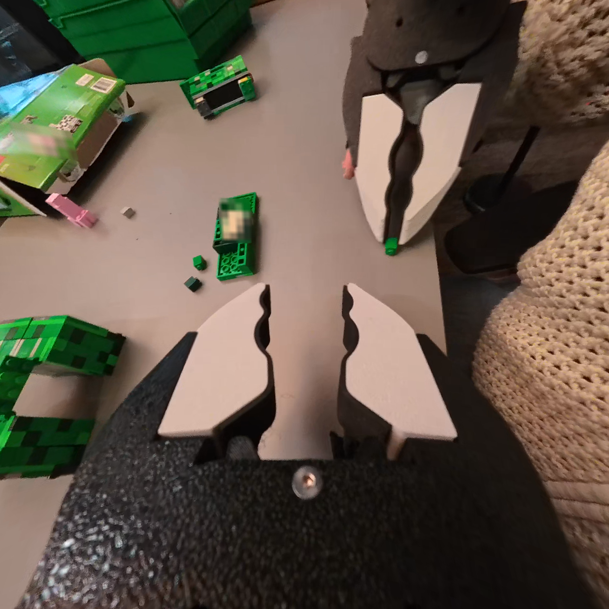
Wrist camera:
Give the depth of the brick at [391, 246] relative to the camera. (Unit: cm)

18.7 cm

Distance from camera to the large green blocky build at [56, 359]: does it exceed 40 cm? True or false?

false

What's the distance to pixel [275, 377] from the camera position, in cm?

17.3 cm

